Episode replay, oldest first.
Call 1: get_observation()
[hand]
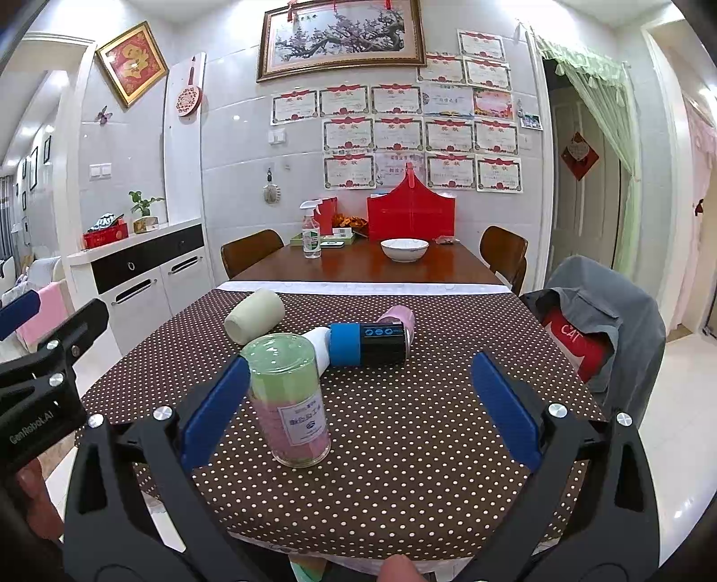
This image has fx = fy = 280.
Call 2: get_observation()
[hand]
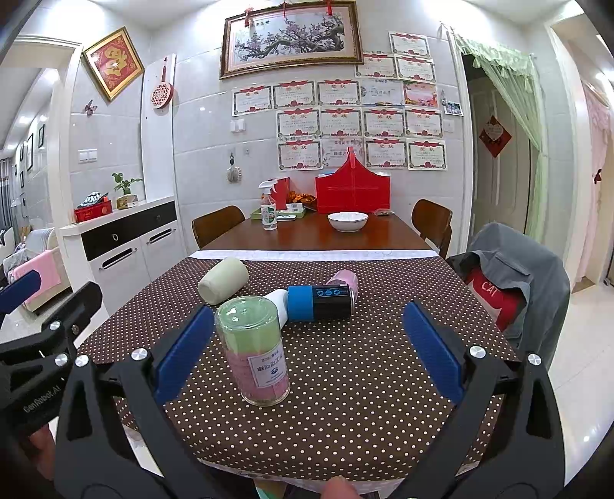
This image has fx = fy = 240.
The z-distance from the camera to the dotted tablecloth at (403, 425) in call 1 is 0.29 metres.
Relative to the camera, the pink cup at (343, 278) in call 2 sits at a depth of 0.45 metres.
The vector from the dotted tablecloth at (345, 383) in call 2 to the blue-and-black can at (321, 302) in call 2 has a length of 0.15 metres.
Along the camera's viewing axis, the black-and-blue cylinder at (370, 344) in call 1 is 0.38 metres out.
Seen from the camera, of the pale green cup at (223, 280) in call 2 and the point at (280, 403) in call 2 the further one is the pale green cup at (223, 280) in call 2.
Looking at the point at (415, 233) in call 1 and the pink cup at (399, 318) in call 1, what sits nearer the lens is the pink cup at (399, 318) in call 1.
